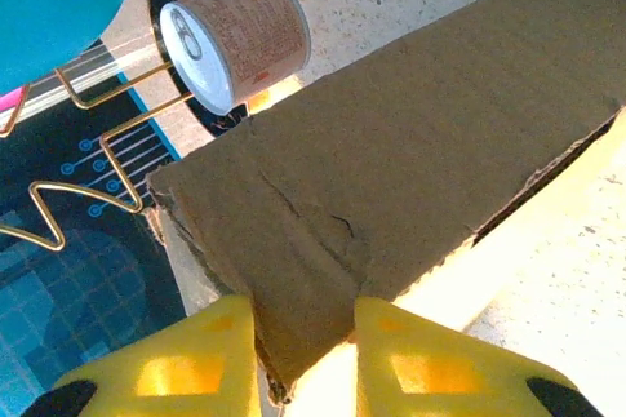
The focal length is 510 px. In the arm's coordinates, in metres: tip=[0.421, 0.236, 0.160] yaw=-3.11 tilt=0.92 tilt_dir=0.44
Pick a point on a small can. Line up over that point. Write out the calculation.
Small can: pixel (238, 36)
Going straight down, the gripper lands at: (398, 252)
Offset right in the image ≈ -0.179 m
Offset up in the image ≈ -0.069 m (as if seen from straight overhead; perspective puts the point's pixel above the landing spot)
Image right, in the arm's axes = (cos(yaw), sin(yaw)) = (cos(-3.11), sin(-3.11)) = (-1.000, -0.032)
Image up, in the arm's axes = (-sin(yaw), cos(yaw)) = (0.032, -1.000)
Move = offset right × image right + offset up × image up = -0.179 × (-1.000, -0.032) + (-0.069) × (0.032, -1.000) = (0.177, 0.075) m
New position = tip + move = (0.421, 0.236) + (0.177, 0.075) = (0.598, 0.311) m
Distance to move = √(0.177² + 0.075²) = 0.192 m
Already lined up (within 0.02 m)? 0.192 ≥ 0.02, so no
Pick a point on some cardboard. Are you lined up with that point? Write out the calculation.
Cardboard: pixel (343, 191)
Going straight down, the gripper lands at: (398, 252)
Offset right in the image ≈ -0.018 m
Offset up in the image ≈ 0.003 m
Image right, in the arm's axes = (cos(yaw), sin(yaw)) = (cos(-3.11), sin(-3.11)) = (-1.000, -0.032)
Image up, in the arm's axes = (-sin(yaw), cos(yaw)) = (0.032, -1.000)
Move = offset right × image right + offset up × image up = -0.018 × (-1.000, -0.032) + 0.003 × (0.032, -1.000) = (0.018, -0.002) m
New position = tip + move = (0.421, 0.236) + (0.018, -0.002) = (0.439, 0.234) m
Distance to move = √(0.018² + (-0.002)²) = 0.018 m
Lined up (within 0.02 m)? 0.018 < 0.02, so yes
